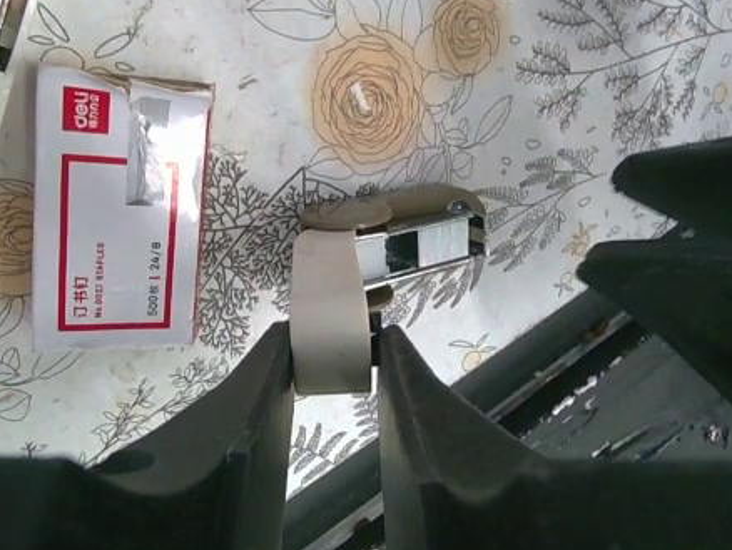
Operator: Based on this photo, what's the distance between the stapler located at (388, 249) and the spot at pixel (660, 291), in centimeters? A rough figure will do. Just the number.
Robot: 7
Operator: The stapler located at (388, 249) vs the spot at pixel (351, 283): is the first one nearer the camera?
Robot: No
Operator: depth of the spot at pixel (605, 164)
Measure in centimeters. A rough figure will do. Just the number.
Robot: 25
